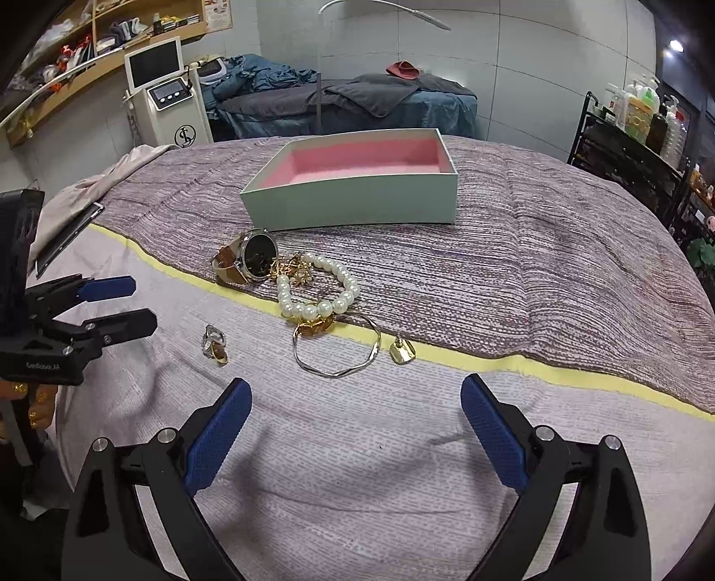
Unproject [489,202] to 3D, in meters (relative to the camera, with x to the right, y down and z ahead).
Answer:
(0.133, -0.100, 0.242)

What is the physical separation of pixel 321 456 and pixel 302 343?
2.93 inches

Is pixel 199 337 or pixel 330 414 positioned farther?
pixel 199 337

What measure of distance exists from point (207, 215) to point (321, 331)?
0.258 m

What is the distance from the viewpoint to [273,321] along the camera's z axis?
182 millimetres

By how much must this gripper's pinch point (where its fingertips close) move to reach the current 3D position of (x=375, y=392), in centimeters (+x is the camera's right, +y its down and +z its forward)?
(0.9, 1.1, 0.9)

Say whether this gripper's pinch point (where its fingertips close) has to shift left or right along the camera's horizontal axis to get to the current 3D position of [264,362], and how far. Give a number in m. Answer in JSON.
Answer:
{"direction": "left", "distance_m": 0.058}

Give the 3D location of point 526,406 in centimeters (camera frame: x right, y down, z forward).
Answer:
(8.6, 5.4, 11.3)

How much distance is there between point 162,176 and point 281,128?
79.8 cm

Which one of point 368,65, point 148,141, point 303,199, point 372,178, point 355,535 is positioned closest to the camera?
point 355,535

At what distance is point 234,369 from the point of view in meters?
0.156

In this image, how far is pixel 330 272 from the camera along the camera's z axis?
0.208 m

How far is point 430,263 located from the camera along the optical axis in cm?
19.9

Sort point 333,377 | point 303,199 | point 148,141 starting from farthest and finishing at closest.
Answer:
point 148,141 > point 303,199 > point 333,377

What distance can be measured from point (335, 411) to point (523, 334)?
0.118 m

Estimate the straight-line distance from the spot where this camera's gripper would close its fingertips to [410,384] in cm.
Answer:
3.0

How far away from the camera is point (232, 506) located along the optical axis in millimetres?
95

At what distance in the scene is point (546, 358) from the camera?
0.128 meters

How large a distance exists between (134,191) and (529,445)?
0.705m

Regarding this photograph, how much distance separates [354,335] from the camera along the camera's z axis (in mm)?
166

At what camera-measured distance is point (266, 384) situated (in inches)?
5.79

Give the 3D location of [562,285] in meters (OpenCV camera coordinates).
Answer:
(0.151, -0.011, 0.160)

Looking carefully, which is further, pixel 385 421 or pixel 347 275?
pixel 347 275

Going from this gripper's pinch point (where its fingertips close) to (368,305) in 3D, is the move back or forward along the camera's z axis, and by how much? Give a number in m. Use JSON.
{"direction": "forward", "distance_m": 0.051}

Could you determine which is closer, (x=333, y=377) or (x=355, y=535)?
(x=355, y=535)

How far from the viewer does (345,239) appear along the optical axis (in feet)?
0.763

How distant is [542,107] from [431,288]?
1269 mm
